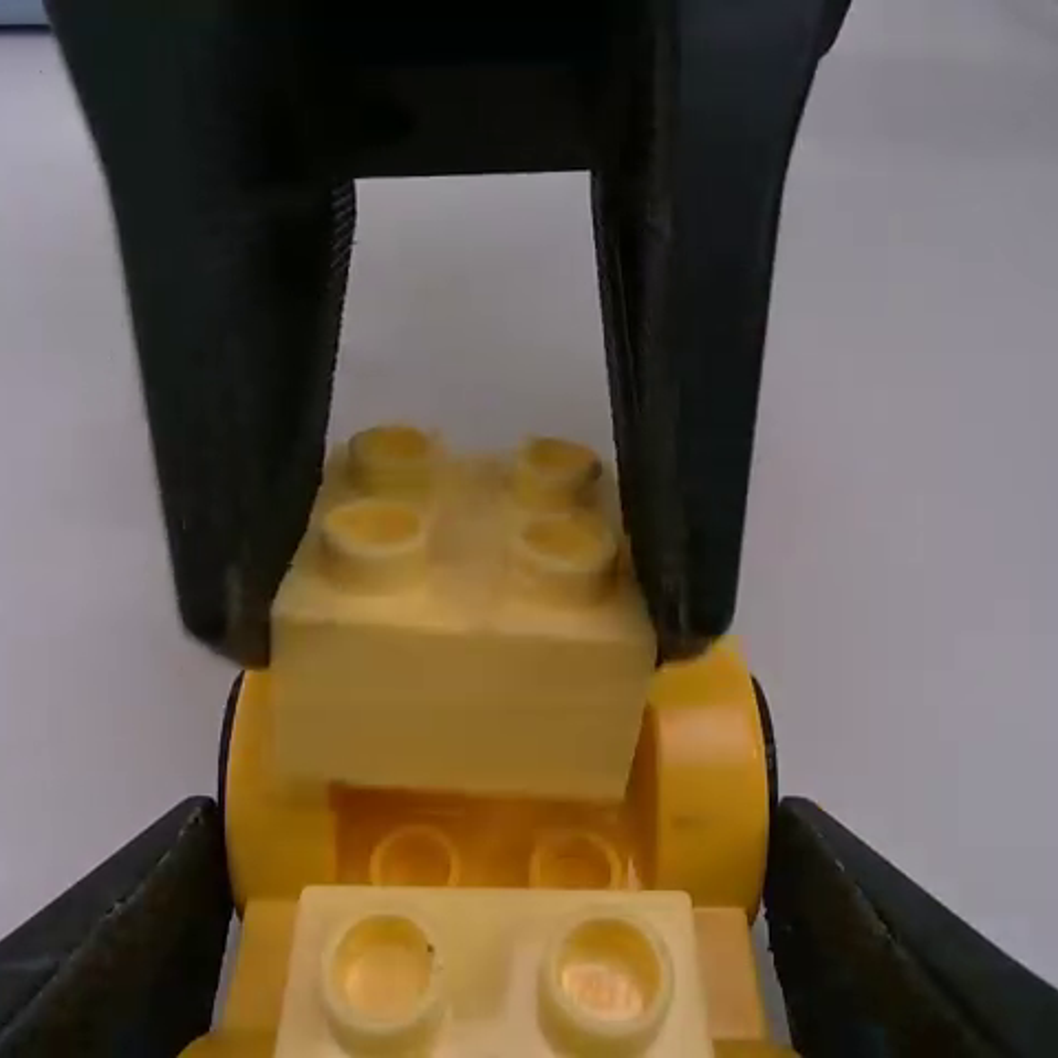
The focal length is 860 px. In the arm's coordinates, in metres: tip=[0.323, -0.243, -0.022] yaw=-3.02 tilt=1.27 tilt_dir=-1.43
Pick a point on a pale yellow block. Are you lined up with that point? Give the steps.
Pale yellow block: pixel (488, 995)
Going straight down, the gripper lands at: (488, 849)
Offset right in the image ≈ 0.001 m
Offset up in the image ≈ -0.022 m
Image right, in the arm's axes = (cos(yaw), sin(yaw)) = (cos(-3.02), sin(-3.02)) = (-0.993, -0.121)
Image up, in the arm's axes = (-sin(yaw), cos(yaw)) = (0.121, -0.993)
Move = offset right * image right + offset up * image up = 0.001 * (-0.993, -0.121) + (-0.022) * (0.121, -0.993) = (-0.004, 0.022) m
Target = tip + move = (0.323, -0.243) + (-0.004, 0.022) = (0.319, -0.221) m
Distance to move = sqrt((-0.004)^2 + 0.022^2) = 0.022 m
Lined up (within 0.02 m)? 0.022 >= 0.02, so no
